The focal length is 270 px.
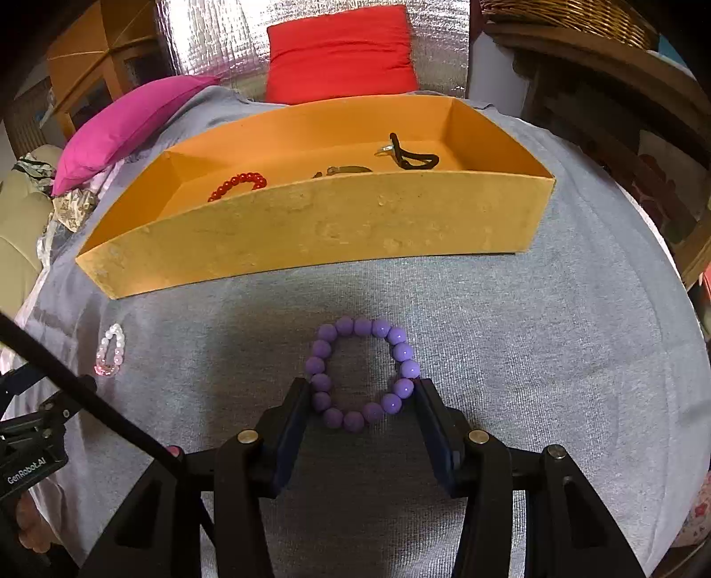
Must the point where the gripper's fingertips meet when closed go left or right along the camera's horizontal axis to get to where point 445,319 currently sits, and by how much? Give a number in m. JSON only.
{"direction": "right", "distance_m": 0.046}

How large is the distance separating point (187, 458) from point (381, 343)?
10.4 cm

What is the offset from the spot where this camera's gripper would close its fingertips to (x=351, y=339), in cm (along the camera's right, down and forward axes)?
(-0.6, -2.3, 1.3)

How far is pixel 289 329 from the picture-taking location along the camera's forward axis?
0.487 ft

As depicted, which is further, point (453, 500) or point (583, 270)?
point (583, 270)

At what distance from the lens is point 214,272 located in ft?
0.55

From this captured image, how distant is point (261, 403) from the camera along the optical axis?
0.13 meters

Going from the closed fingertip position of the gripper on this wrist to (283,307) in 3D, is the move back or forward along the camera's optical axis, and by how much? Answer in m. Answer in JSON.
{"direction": "forward", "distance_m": 0.028}

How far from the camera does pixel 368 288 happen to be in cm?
15.9

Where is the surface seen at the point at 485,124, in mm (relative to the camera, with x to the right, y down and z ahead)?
(109, -164, 176)

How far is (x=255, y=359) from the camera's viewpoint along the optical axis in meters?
0.14

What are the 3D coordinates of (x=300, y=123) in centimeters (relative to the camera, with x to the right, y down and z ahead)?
(-6.7, -21.1, 24.4)

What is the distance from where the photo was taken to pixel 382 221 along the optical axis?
0.14 m

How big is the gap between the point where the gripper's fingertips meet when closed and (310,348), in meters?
0.04

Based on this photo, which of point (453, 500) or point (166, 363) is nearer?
point (453, 500)

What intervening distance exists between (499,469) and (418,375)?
0.07 m

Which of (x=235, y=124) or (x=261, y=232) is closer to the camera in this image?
(x=261, y=232)

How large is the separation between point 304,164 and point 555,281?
0.26m

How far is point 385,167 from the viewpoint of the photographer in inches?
8.93

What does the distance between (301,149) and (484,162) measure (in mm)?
201

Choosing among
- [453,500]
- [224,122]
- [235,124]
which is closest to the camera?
[453,500]

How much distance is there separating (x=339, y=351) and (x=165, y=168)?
33.1cm

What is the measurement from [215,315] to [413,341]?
0.12 meters

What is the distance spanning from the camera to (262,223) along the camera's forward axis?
0.14m

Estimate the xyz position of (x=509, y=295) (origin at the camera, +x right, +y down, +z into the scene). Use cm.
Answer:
(9.2, -1.1, 15.2)

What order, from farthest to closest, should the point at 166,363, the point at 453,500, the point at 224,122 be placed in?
the point at 224,122 → the point at 166,363 → the point at 453,500

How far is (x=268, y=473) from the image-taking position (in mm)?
66
